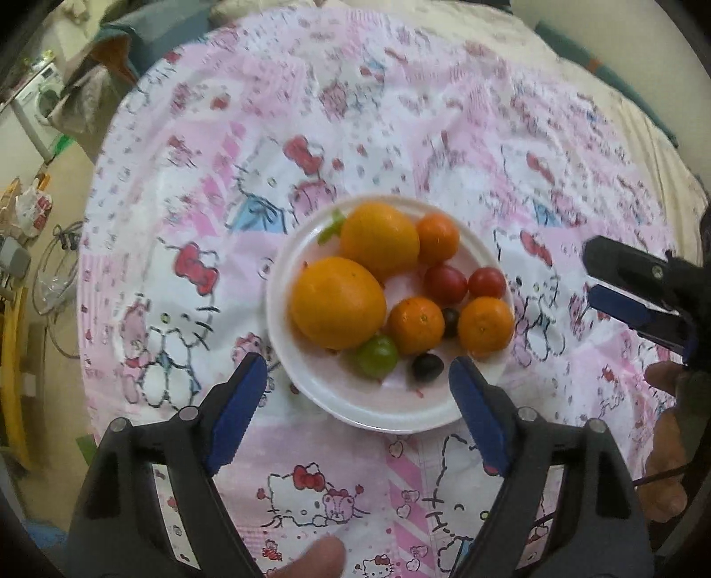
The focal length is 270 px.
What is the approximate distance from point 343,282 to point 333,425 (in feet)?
0.336

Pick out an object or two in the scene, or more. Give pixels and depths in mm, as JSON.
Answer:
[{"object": "pink-and-white cartoon-cat tablecloth", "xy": [222, 187], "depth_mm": 229}, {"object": "round white plastic plate", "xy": [382, 416], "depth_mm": 166}]

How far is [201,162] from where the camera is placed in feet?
0.769

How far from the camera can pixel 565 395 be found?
0.187 m

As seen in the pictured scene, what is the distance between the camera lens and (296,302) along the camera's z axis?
17.3 cm

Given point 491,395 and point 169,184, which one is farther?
point 169,184

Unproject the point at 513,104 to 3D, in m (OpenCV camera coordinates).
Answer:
(0.258, -0.297, 0.324)

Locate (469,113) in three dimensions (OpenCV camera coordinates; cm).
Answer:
(16.4, -25.2, 32.1)

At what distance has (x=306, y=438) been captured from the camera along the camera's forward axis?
0.170 m

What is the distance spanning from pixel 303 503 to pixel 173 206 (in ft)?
0.875

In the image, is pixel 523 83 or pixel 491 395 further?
pixel 523 83

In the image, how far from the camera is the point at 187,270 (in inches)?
7.32

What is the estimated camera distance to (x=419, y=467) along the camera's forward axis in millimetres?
171

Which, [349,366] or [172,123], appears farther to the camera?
[172,123]

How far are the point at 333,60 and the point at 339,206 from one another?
29.8 centimetres

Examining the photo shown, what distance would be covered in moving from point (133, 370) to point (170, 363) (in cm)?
3.9

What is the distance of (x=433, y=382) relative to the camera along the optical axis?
0.194 meters

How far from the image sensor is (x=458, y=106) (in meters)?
0.307
